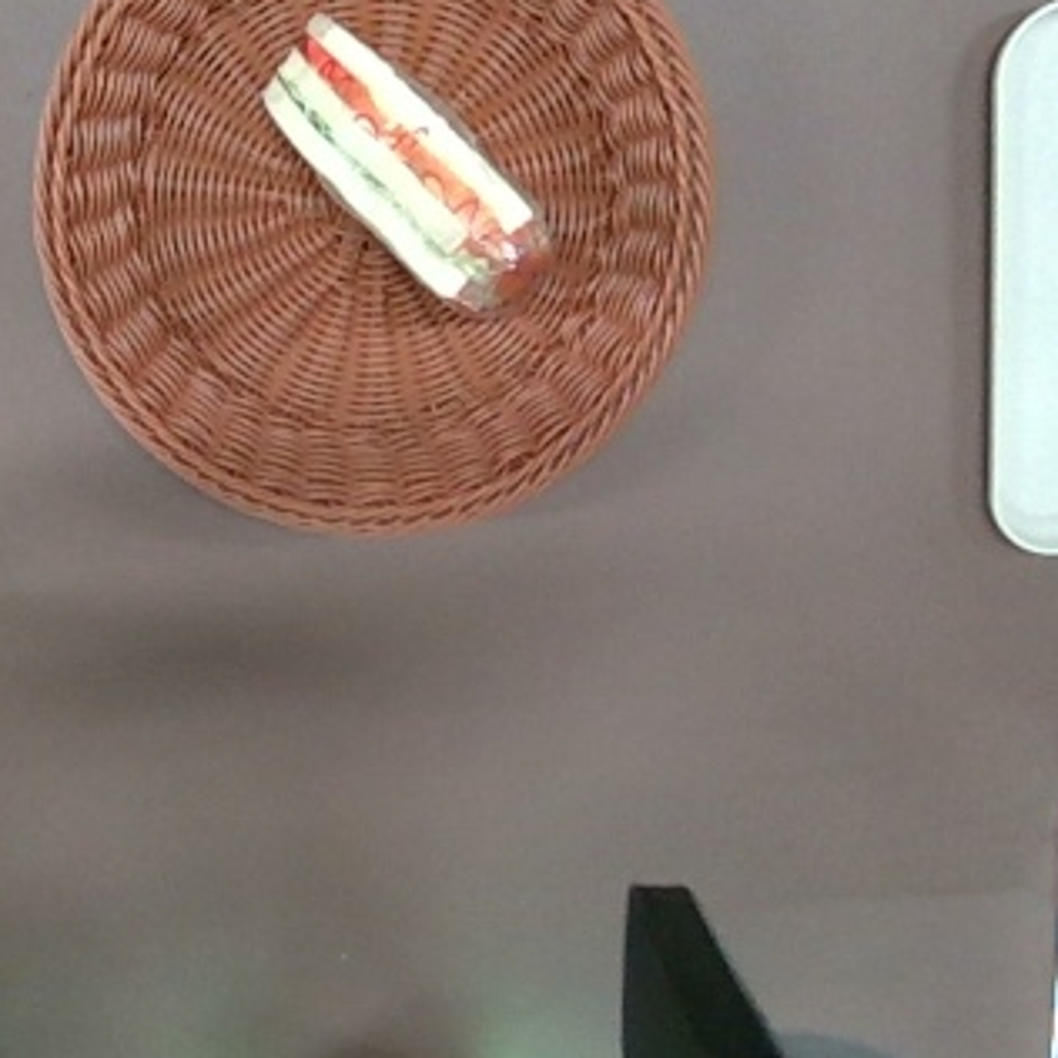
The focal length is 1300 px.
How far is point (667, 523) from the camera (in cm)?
65.7
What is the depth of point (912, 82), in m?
0.60
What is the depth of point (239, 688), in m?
0.68
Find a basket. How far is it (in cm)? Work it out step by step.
Location: (172, 306)
Edge pixels: (35, 185), (711, 185)
Apparent size = 711 − 35 = 676 px
Actual size ≈ 29.0 cm
Depth = focal length × actual size / apparent size = 1300 × 29.0 / 676 = 55.8 cm
